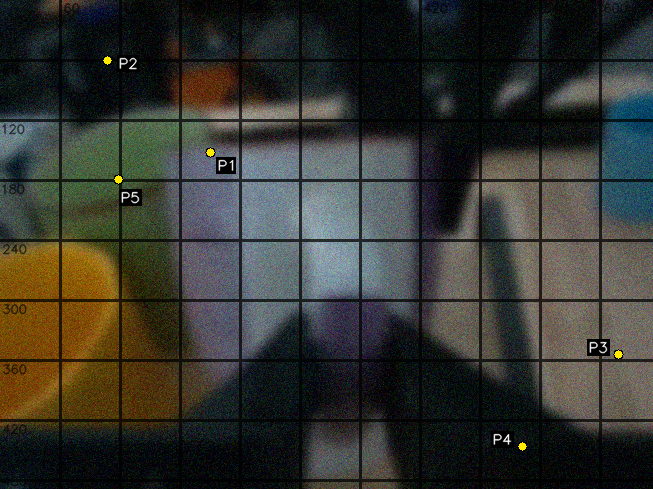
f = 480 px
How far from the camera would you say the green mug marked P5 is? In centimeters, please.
23.5
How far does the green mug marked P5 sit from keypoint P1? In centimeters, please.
14.0
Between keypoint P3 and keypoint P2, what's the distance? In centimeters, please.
298.2
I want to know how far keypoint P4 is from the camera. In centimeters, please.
5.0
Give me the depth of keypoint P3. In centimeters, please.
37.8
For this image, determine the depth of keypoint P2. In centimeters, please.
270.6
